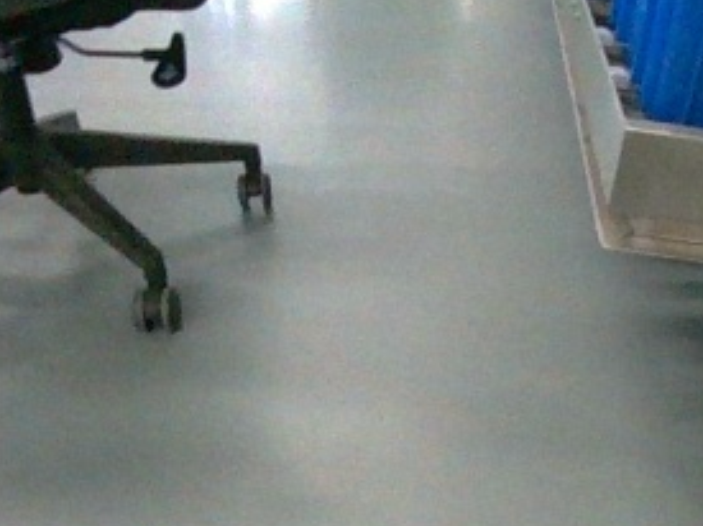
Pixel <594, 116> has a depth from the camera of 93 cm.
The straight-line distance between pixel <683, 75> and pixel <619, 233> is 14 cm.
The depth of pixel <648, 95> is 83 cm.
